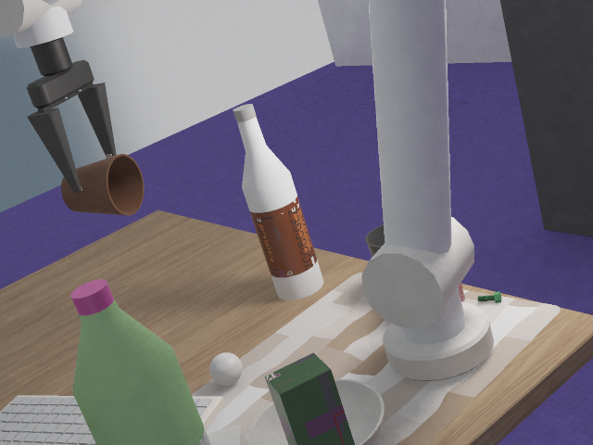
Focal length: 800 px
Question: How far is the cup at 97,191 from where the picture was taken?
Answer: 1117 mm

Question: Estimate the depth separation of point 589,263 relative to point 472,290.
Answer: 1342 mm

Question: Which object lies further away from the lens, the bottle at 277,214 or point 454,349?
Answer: the bottle at 277,214

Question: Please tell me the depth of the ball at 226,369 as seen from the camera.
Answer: 1030 mm

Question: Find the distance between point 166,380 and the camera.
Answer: 645 mm

